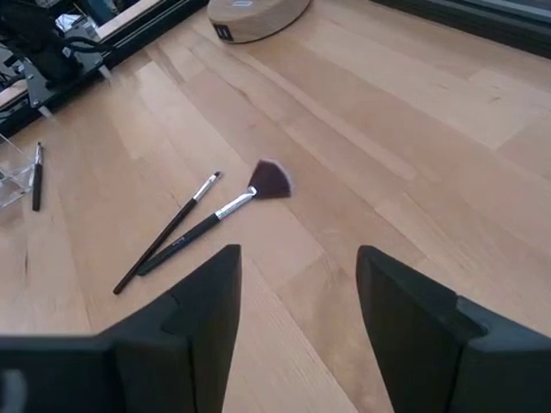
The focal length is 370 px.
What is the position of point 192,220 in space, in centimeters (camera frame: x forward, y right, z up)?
(33.4, -7.5, -1.3)

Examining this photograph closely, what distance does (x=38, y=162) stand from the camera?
0.476 metres

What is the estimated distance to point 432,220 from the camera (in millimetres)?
261

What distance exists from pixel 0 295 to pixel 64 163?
175 millimetres

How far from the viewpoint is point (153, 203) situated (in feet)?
1.191

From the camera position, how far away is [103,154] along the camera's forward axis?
17.47 inches

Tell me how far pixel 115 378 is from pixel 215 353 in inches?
1.60

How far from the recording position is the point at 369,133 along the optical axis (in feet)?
1.068

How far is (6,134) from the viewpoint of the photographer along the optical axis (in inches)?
21.77

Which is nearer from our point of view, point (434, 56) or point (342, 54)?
point (434, 56)

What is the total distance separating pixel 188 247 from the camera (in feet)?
1.040

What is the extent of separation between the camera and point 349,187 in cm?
30.0

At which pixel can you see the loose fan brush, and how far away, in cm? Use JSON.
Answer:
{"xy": [232, 205], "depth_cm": 32.2}

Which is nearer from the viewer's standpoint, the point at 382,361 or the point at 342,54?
the point at 382,361

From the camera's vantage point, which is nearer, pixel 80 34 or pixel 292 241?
pixel 292 241

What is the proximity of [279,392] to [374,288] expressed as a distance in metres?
0.166

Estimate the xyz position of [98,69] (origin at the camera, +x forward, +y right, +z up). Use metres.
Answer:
(0.556, -0.269, 0.208)

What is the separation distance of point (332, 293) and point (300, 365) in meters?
0.051
